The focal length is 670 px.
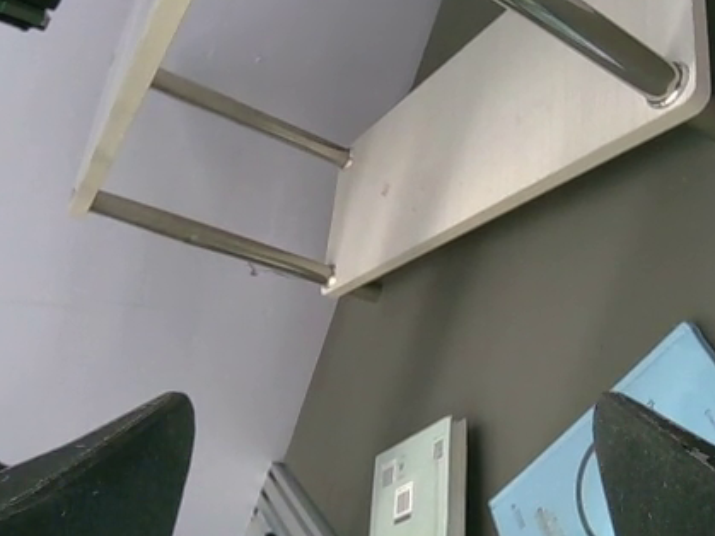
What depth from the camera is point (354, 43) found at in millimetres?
905

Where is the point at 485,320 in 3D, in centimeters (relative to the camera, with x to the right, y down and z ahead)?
(11.9, 4.8, 61.2)

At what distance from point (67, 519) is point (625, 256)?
45.8 cm

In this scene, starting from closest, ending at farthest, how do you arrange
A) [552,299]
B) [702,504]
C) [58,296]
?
1. [702,504]
2. [552,299]
3. [58,296]

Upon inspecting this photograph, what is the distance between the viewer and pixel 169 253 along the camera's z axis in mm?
853

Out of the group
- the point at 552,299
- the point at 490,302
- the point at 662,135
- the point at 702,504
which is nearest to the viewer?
the point at 702,504

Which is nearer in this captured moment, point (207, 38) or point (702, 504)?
point (702, 504)

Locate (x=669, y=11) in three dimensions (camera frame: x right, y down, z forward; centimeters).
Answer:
(20.3, -16.7, 43.0)

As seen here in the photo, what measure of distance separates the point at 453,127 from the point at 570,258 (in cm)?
18.5

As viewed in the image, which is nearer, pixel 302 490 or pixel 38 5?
pixel 38 5

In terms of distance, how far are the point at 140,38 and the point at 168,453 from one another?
14.19 inches

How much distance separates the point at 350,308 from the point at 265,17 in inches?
14.85

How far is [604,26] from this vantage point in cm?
38.2

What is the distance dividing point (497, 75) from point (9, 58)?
520 mm

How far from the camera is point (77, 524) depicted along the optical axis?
9.6 cm

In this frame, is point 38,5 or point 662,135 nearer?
point 38,5

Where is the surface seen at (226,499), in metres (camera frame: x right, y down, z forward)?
(-0.185, 0.328, 0.941)

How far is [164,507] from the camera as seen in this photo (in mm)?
130

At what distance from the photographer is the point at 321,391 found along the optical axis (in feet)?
2.909

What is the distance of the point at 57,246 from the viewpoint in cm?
80.6

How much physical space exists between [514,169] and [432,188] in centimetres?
12.5

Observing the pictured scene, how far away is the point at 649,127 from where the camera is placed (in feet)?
1.377

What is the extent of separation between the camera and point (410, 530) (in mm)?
561
